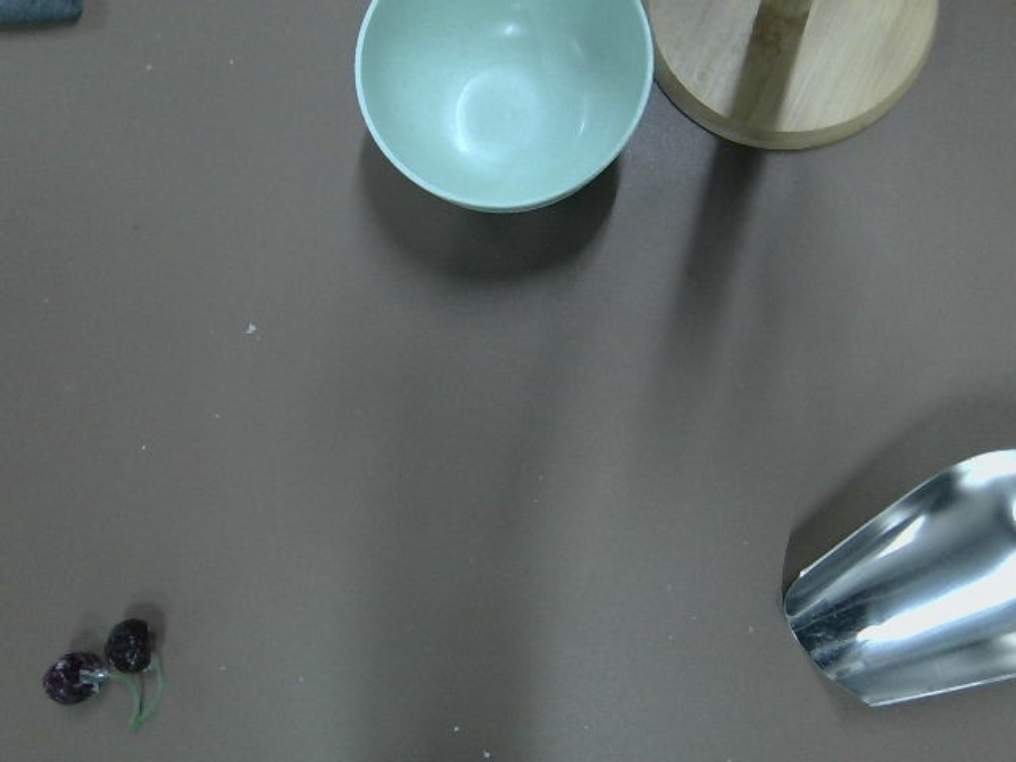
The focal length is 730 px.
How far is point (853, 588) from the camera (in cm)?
34.9
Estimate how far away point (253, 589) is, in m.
0.38
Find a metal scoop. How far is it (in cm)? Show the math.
Location: (905, 611)
Edges: (894, 504), (934, 695)
Size in pixels = √((934 − 894)² + (695 − 504)²) = 195 px
Physical size ≈ 9.1 cm
Distance from the camera = focal length × physical size ÷ size in pixels = 730 × 9.1 ÷ 195 = 34.1 cm
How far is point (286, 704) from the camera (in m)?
0.37
